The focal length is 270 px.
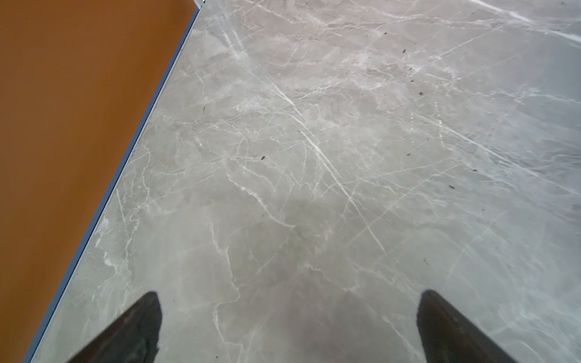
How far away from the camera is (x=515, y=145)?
0.596 feet

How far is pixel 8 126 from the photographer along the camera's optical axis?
0.251 m

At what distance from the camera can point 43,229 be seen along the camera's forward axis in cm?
28.4

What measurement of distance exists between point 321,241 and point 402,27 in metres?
0.220

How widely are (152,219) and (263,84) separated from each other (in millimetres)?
170

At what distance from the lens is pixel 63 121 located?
29.4 cm

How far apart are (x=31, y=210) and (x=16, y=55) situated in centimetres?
14.3

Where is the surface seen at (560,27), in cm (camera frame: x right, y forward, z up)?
(22.3, 20.5, 11.9)

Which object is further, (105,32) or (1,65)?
(105,32)

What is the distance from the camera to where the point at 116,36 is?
1.128ft

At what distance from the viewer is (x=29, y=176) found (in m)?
0.270

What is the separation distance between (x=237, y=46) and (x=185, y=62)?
3.09 inches

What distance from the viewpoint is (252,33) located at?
0.336 metres

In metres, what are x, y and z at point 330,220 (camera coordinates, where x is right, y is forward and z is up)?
(0.030, 0.203, -0.026)

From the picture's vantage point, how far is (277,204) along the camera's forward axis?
22.2 cm

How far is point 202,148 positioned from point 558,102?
11.78 inches

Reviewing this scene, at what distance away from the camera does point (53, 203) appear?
290 mm

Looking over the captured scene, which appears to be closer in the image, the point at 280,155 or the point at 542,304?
the point at 542,304

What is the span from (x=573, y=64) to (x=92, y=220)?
0.488m

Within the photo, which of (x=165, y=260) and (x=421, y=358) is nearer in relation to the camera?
(x=421, y=358)

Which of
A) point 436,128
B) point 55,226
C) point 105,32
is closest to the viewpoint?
point 436,128

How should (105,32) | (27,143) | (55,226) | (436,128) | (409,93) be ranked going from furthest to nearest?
(105,32) > (55,226) > (27,143) > (409,93) > (436,128)

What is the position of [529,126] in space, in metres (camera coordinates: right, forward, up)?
(0.169, 0.183, 0.037)
